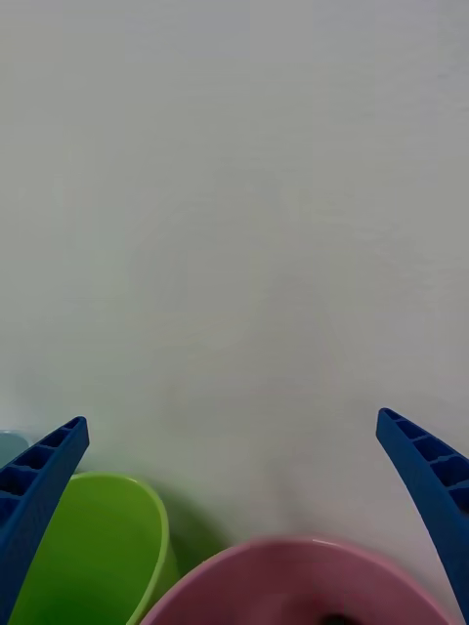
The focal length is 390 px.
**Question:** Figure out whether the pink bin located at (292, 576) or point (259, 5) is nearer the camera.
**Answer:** Point (259, 5) is nearer.

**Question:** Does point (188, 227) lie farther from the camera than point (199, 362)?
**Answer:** no

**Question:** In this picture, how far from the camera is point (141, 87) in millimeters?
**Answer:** Roughly 207 millimetres.

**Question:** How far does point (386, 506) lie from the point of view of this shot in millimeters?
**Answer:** 218 millimetres from the camera.

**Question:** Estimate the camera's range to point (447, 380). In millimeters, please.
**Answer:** It's about 178 millimetres away.

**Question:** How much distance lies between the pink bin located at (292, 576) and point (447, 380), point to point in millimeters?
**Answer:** Straight line: 152 millimetres.

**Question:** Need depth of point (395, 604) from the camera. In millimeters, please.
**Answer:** Looks like 198 millimetres.

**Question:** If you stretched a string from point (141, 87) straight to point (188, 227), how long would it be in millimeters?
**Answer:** My estimate is 79 millimetres.

